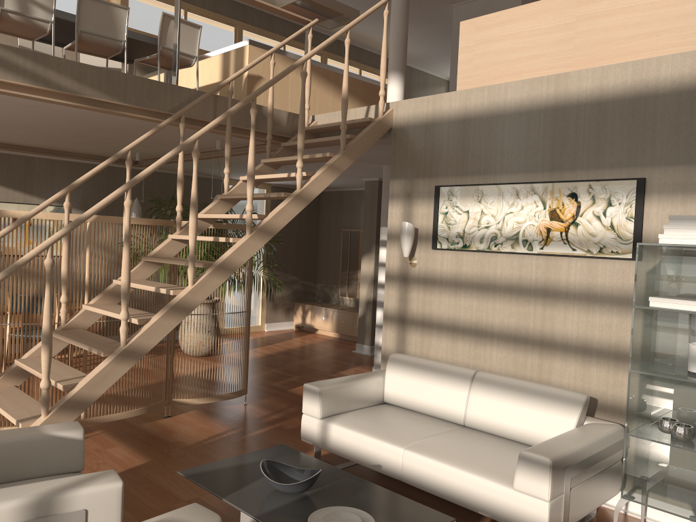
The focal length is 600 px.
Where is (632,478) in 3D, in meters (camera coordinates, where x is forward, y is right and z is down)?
(3.11, 1.47, 1.12)

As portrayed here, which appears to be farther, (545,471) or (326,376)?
(326,376)

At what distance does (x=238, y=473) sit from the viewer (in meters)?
3.16

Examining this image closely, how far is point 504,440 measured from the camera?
3.60 m

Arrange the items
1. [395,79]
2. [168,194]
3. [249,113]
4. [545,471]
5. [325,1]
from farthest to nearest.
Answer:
[168,194] → [325,1] → [395,79] → [249,113] → [545,471]

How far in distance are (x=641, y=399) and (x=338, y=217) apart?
24.3ft

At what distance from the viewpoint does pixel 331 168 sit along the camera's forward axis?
4.51m

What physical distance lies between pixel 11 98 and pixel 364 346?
17.2 ft

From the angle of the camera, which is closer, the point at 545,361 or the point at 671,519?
the point at 671,519

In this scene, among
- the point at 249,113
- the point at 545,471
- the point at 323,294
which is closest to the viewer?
the point at 545,471

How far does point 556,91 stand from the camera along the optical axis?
3957 mm

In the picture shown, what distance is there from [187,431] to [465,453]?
7.70 feet

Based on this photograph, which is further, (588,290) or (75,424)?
(588,290)

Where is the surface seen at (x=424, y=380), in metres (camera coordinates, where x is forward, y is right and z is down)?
(4.11, 0.52, 0.81)

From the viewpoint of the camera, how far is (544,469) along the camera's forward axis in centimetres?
281

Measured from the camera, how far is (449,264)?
14.9ft

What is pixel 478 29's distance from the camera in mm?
4615

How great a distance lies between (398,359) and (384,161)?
8.94 feet

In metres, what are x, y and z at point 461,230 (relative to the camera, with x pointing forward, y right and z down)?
(4.46, 0.84, -0.22)

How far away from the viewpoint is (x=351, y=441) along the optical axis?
12.1 feet

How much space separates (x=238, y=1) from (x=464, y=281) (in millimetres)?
6693

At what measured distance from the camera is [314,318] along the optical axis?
9.76 meters

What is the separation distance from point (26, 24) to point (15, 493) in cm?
404
